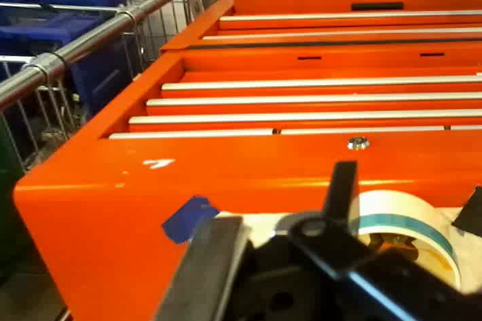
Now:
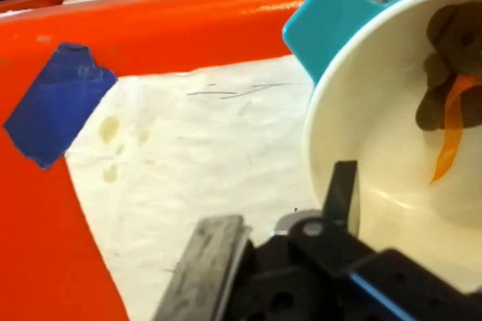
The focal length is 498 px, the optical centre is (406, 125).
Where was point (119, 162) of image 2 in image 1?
hidden
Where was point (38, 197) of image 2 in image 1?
[172, 256]
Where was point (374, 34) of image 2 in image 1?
hidden
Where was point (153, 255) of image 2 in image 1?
hidden
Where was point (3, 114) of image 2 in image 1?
[161, 220]
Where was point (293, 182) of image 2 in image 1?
hidden
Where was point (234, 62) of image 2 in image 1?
[278, 209]
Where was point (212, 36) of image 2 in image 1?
[268, 198]
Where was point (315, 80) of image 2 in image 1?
hidden
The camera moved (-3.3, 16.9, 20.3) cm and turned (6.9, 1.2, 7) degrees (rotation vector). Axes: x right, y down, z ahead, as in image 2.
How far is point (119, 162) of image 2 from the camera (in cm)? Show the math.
In image 1: hidden, so can't triangulate
Depth ≈ 23.4 cm
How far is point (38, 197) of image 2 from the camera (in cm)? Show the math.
In image 1: (172, 256)
Lens distortion: small
Without the rotation = (172, 256) rotated by (-6.9, -1.2, -7) degrees = (171, 354)
Disparity in y = 354 − 197 = 157 px
Pixels from centre = 354 − 125 = 229 px
Depth = (focal length × move down − pixels from centre × move ahead) / disparity = (498 × 16.9 − 229 × 20.3) / 157 = (8416.2 − 4648.7) / 157 = 3767.5 / 157 = 24.0 cm
